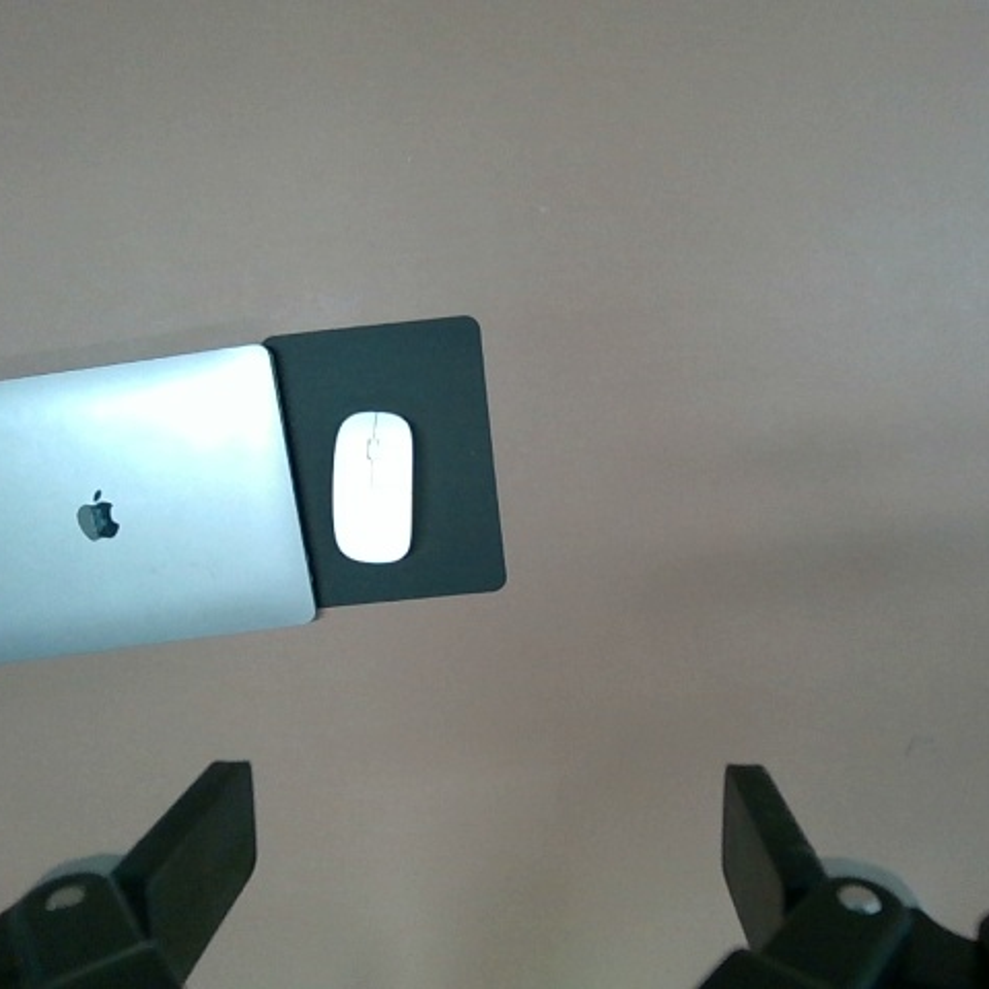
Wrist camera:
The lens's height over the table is 59.8 cm.
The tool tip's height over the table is 44.4 cm.
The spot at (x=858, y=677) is 0.0 cm above the table.
